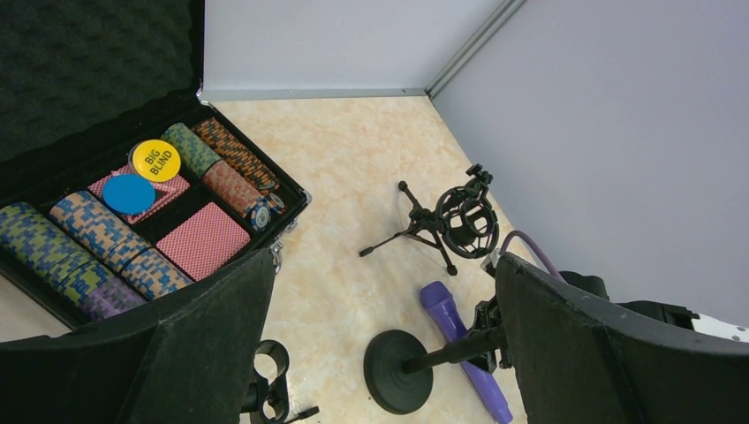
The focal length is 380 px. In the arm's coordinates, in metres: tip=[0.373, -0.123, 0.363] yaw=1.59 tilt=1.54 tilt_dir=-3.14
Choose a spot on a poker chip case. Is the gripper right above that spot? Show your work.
Poker chip case: pixel (102, 56)
Going straight down, the gripper lands at: (204, 410)
Error right in the picture ≈ -0.204 m
Error up in the picture ≈ 0.283 m
Picture right, in the arm's axes = (cos(yaw), sin(yaw)) = (cos(1.59), sin(1.59)) = (-0.019, 1.000)
Picture up, in the arm's axes = (-sin(yaw), cos(yaw)) = (-1.000, -0.019)
Move = error right × picture right + error up × picture up = -0.204 × (-0.019, 1.000) + 0.283 × (-1.000, -0.019) = (-0.279, -0.209) m
Target = tip + move = (0.373, -0.123) + (-0.279, -0.209) = (0.094, -0.332) m
Length of the move = √((-0.279)² + (-0.209)²) = 0.349 m
Lined up (within 0.02 m)? 0.349 ≥ 0.02, so no
